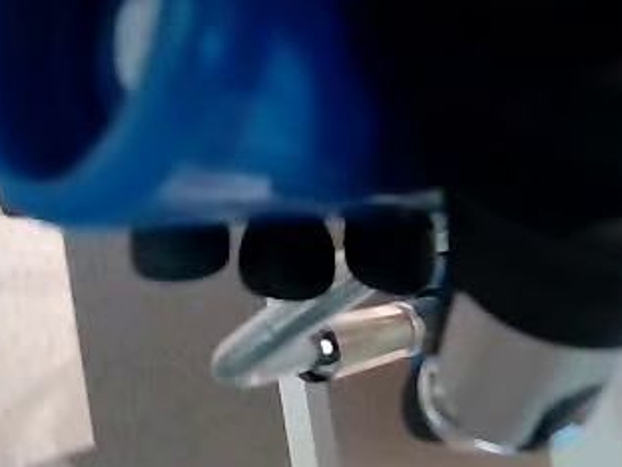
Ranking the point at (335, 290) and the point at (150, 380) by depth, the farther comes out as the point at (150, 380).
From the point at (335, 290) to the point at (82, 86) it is 11.8 centimetres.
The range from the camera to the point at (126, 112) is 5.7 centimetres.
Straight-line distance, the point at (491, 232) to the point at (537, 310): 1.0 centimetres.
